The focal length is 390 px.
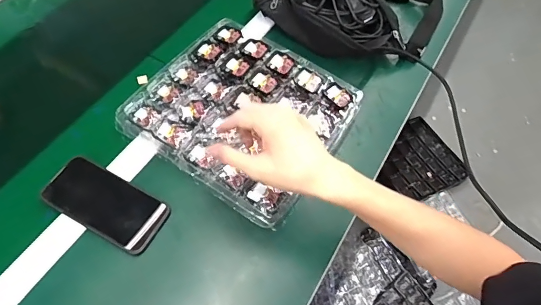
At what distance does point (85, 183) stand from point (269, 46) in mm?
355

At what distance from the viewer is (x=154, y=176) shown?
1.801 ft

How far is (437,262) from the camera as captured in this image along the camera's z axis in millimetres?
448

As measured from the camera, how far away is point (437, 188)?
1.33 m

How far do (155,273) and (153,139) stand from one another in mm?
190

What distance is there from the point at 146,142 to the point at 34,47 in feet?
3.02

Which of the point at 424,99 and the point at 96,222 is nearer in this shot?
the point at 96,222

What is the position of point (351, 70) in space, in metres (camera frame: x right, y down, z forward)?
(0.146, -0.148, 0.705)

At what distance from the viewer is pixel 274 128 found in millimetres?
435

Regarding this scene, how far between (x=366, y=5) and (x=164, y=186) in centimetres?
44.9

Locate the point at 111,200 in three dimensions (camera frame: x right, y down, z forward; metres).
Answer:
(-0.217, 0.066, 0.530)

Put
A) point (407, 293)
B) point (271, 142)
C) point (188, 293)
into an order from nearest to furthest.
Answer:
point (271, 142)
point (188, 293)
point (407, 293)

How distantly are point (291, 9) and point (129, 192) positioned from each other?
426 millimetres

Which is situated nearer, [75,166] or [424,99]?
[75,166]

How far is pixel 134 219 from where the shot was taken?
52.0 cm

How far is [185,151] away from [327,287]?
754 millimetres

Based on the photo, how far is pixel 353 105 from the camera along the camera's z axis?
61.9 cm

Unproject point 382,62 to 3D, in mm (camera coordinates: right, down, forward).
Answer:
(210, -168, 730)

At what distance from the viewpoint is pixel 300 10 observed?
66.1 cm

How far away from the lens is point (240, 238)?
0.52 metres

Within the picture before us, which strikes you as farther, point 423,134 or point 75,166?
point 423,134

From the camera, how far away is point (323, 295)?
1.12 metres

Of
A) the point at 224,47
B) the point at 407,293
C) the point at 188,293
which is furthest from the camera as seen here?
the point at 407,293
